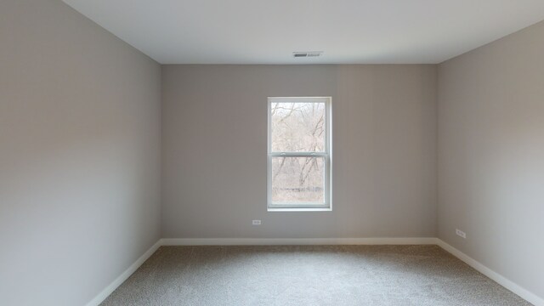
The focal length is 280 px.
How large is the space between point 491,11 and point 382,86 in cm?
160

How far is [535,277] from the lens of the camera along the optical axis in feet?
8.02

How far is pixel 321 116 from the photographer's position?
3885mm

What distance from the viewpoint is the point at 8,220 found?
165cm

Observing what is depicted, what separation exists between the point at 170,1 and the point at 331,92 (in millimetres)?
2353

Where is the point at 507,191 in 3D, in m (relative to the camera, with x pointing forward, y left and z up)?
(2.73, -2.33, -0.38)

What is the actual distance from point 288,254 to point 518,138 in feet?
8.87

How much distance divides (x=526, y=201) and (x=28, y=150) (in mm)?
4007

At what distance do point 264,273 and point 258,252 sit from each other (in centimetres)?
52

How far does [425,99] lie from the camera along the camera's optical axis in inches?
148

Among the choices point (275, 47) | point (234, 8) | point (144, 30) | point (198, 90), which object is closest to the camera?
point (234, 8)

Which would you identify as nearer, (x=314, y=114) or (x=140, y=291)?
(x=140, y=291)

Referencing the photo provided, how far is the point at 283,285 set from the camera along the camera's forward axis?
2.78 metres

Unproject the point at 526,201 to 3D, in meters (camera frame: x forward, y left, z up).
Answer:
(2.53, -2.34, -0.45)

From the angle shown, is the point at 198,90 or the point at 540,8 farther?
the point at 198,90

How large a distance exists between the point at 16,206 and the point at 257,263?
91.3 inches

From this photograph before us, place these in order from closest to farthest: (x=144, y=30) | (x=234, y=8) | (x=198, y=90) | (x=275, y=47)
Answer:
(x=234, y=8) < (x=144, y=30) < (x=275, y=47) < (x=198, y=90)

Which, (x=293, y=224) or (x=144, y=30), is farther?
(x=293, y=224)

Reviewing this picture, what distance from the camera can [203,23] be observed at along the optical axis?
7.86 feet

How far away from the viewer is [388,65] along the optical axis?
3734 mm

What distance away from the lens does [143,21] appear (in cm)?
237

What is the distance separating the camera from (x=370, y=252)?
11.6ft

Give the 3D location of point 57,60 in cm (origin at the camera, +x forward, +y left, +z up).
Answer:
(200, 156, 67)
